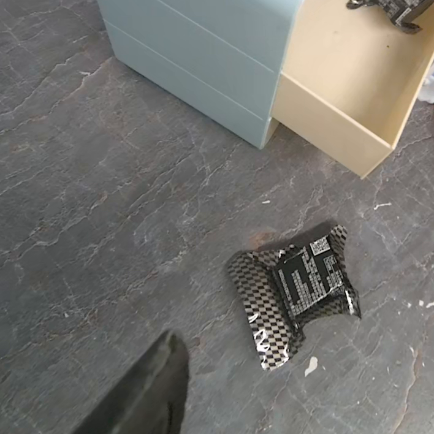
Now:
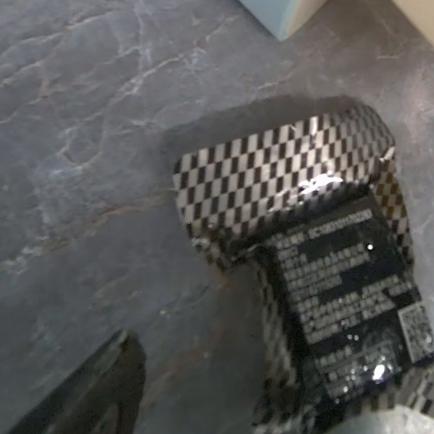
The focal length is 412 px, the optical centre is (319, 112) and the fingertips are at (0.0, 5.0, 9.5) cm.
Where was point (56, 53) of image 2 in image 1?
[174, 176]
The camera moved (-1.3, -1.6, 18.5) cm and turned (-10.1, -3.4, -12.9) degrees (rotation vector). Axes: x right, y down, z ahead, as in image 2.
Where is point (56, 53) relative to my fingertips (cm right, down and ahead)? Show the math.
Same point in image 1: (174, 176)
Lens distortion: small
Corrected for the turn = (174, 176) rotated by (10.1, 3.4, 12.9) degrees = (199, 73)
Shift in x = 199 - 56 = 143 px
Pixels from centre = 199 - 319 = -120 px
Depth = (focal length · move right - pixels from centre · move ahead) / shift = (412 · (-1.3) - (-120) · 18.5) / 143 = (-535.6 - (-2220)) / 143 = 1684.4 / 143 = 11.8 cm
Right of the camera = (x - centre x) · depth / focal length = (56 - 319) · 11.8 / 412 = -7.5 cm
Down from the camera = (y - centre y) · depth / focal length = (53 - 112) · 11.8 / 412 = -1.7 cm
Offset = (right, down, depth) - fingertips = (-7.5, -1.7, 11.8) - (0.0, 5.0, 9.5) = (-7.5, -6.7, 2.3) cm
Between the fingers? no
